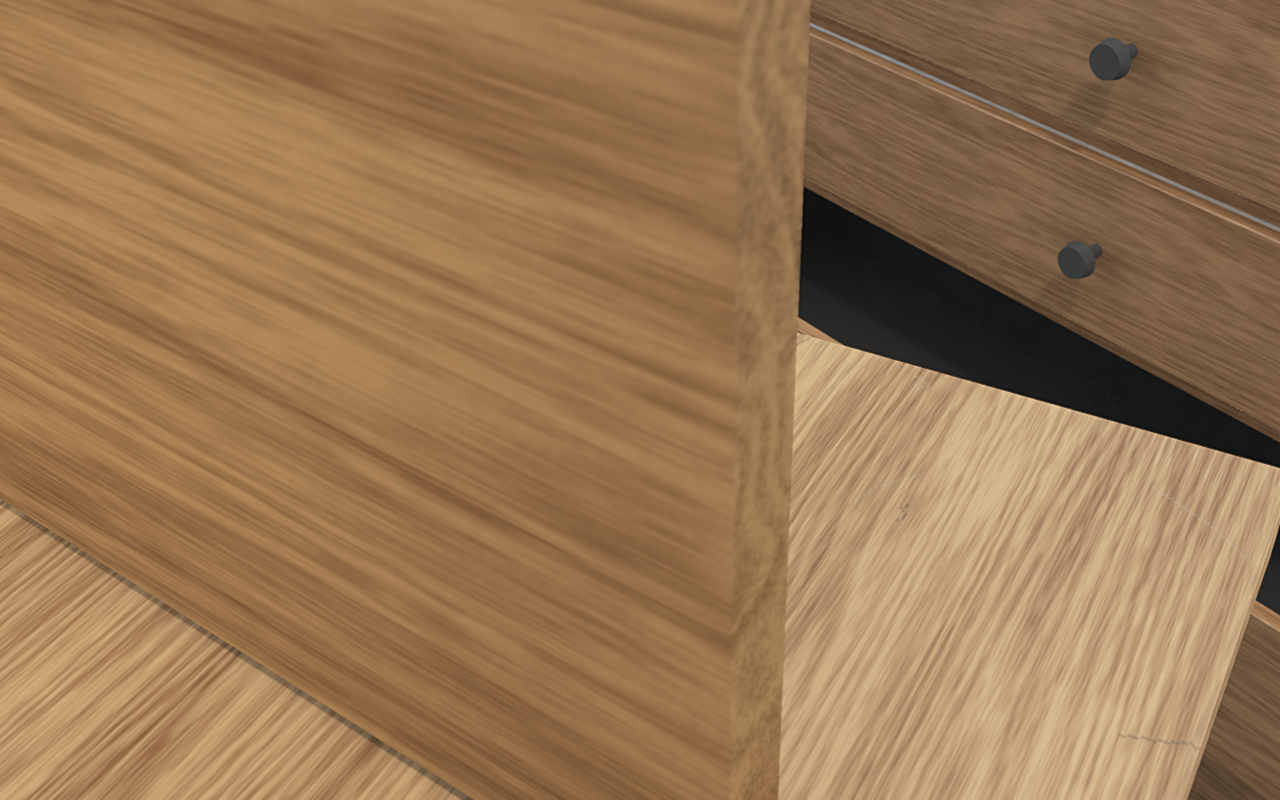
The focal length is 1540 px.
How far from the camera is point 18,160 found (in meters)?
0.27

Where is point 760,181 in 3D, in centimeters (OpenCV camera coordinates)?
(1.3, -2.4, 17.1)

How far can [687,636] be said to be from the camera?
215mm

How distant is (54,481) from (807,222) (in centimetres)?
123.7

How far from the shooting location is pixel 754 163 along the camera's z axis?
0.554 ft

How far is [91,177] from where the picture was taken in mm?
254

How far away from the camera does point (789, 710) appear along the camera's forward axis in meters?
0.30

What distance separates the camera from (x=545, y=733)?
254 millimetres

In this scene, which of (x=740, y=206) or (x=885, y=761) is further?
(x=885, y=761)

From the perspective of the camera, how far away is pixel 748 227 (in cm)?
17.3

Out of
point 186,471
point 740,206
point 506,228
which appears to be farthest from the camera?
point 186,471

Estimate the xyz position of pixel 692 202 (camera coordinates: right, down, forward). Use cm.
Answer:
(0.6, -2.2, 17.3)

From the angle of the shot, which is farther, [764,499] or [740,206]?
[764,499]

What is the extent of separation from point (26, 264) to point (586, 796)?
0.14 meters

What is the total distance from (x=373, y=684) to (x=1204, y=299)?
0.87m

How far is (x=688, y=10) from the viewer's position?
0.16 m

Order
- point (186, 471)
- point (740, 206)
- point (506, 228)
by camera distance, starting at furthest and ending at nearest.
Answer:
point (186, 471), point (506, 228), point (740, 206)

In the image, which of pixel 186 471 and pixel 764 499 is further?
pixel 186 471

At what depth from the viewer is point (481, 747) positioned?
0.27 meters

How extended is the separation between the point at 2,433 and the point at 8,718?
0.212 feet

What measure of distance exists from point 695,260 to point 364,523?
0.10m

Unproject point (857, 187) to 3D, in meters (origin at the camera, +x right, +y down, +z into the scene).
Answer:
(0.180, -0.176, 1.272)

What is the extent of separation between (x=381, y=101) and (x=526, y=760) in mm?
120
